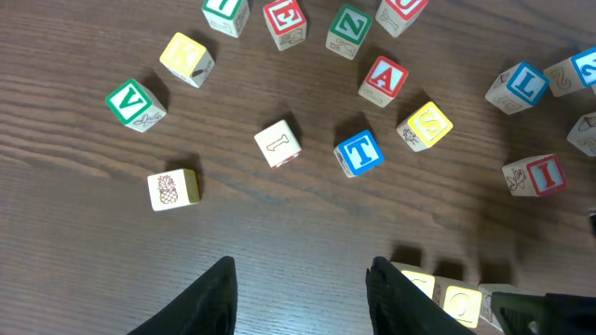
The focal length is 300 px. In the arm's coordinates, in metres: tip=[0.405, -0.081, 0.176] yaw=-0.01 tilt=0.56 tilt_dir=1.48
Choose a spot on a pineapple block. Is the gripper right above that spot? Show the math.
Pineapple block: pixel (172, 184)
Going straight down, the gripper lands at: (289, 225)
Offset right in the picture: about -0.095 m
Offset up in the picture: about 0.035 m
Picture right, in the arm's axes = (cos(yaw), sin(yaw)) = (cos(-0.01), sin(-0.01)) = (1.000, -0.010)
Picture up, in the arm's axes = (-sin(yaw), cos(yaw)) = (0.010, 1.000)
Move = offset right * picture right + offset up * picture up = -0.095 * (1.000, -0.010) + 0.035 * (0.010, 1.000) = (-0.095, 0.036) m
New position = tip + move = (0.405, -0.081) + (-0.095, 0.036) = (0.310, -0.045) m
Length of the move = sqrt((-0.095)^2 + 0.036^2) = 0.102 m
Lined up (within 0.02 m)? 0.102 >= 0.02, so no
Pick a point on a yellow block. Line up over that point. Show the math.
Yellow block: pixel (182, 54)
Going straight down, the gripper lands at: (289, 225)
Offset right in the picture: about -0.092 m
Offset up in the picture: about 0.146 m
Picture right, in the arm's axes = (cos(yaw), sin(yaw)) = (cos(-0.01), sin(-0.01)) = (1.000, -0.010)
Picture up, in the arm's axes = (-sin(yaw), cos(yaw)) = (0.010, 1.000)
Move = offset right * picture right + offset up * picture up = -0.092 * (1.000, -0.010) + 0.146 * (0.010, 1.000) = (-0.091, 0.147) m
New position = tip + move = (0.405, -0.081) + (-0.091, 0.147) = (0.314, 0.066) m
Length of the move = sqrt((-0.091)^2 + 0.147^2) = 0.173 m
Lined up before the move (within 0.02 m)? 0.173 >= 0.02, so no
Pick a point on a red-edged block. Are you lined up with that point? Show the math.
Red-edged block: pixel (545, 171)
Going straight down, the gripper lands at: (289, 225)
Offset right in the picture: about 0.219 m
Offset up in the picture: about 0.048 m
Picture right, in the arm's axes = (cos(yaw), sin(yaw)) = (cos(-0.01), sin(-0.01)) = (1.000, -0.010)
Picture up, in the arm's axes = (-sin(yaw), cos(yaw)) = (0.010, 1.000)
Move = offset right * picture right + offset up * picture up = 0.219 * (1.000, -0.010) + 0.048 * (0.010, 1.000) = (0.219, 0.046) m
New position = tip + move = (0.405, -0.081) + (0.219, 0.046) = (0.624, -0.035) m
Length of the move = sqrt(0.219^2 + 0.046^2) = 0.224 m
Lined up (within 0.02 m)? 0.224 >= 0.02, so no
